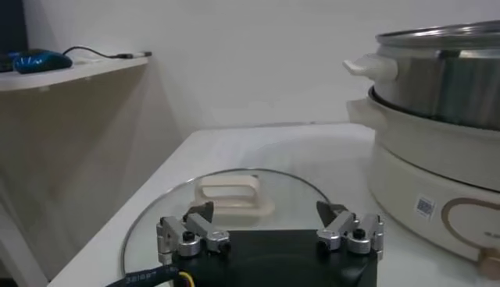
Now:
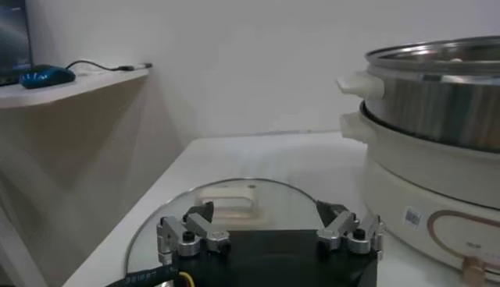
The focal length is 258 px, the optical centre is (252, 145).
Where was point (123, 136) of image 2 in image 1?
[123, 127]
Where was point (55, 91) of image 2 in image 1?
[49, 76]
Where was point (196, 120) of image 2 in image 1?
[197, 111]
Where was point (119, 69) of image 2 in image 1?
[118, 56]
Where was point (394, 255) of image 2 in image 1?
[405, 247]
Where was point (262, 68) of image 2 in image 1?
[264, 56]
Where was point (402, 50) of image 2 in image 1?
[416, 34]
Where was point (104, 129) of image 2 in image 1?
[103, 119]
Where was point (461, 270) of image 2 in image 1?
[477, 262]
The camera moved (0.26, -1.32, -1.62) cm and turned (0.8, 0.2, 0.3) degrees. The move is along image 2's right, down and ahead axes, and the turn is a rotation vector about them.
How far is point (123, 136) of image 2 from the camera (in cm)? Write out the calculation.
Same point in image 1: (123, 127)
Lens distortion: small
Corrected for the turn = (123, 127) rotated by (-0.8, -0.2, -0.3) degrees = (122, 131)
Disparity in y = 131 - 136 = -5 px, too small to triangulate
Depth ~ 76.7 cm
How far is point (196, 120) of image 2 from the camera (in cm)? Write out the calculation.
Same point in image 1: (197, 111)
Lens distortion: small
Corrected for the turn = (197, 111) rotated by (-0.8, -0.2, -0.3) degrees = (196, 115)
Disparity in y = 115 - 120 = -5 px, too small to triangulate
Depth ~ 72.8 cm
